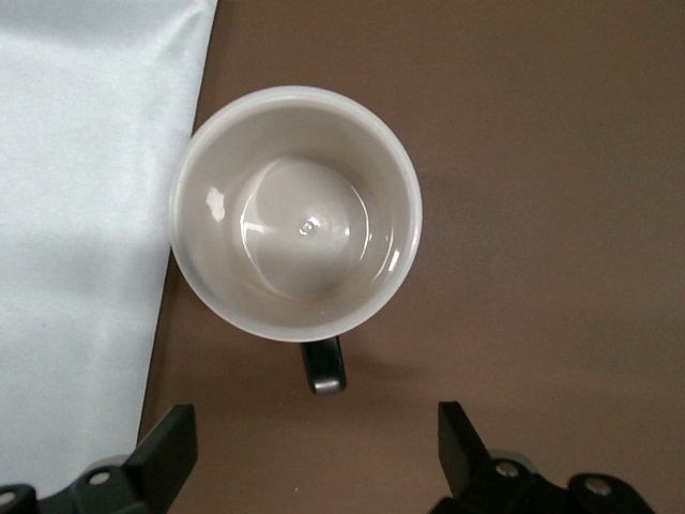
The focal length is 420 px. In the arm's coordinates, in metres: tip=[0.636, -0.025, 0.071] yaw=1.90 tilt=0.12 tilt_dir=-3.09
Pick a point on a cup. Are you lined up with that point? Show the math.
Cup: at (295, 198)
Where the gripper would land: (318, 395)
Offset right in the image ≈ -0.013 m
Offset up in the image ≈ 0.095 m
Image right, in the arm's axes = (cos(yaw), sin(yaw)) = (cos(1.90), sin(1.90)) = (-0.323, 0.946)
Image up, in the arm's axes = (-sin(yaw), cos(yaw)) = (-0.946, -0.323)
Move = offset right · image right + offset up · image up = -0.013 · (-0.323, 0.946) + 0.095 · (-0.946, -0.323) = (-0.086, -0.043) m
New position = tip + move = (0.636, -0.025) + (-0.086, -0.043) = (0.550, -0.068) m
Length of the move = √((-0.086)² + (-0.043)²) = 0.096 m
Lined up (within 0.02 m)? 0.096 ≥ 0.02, so no
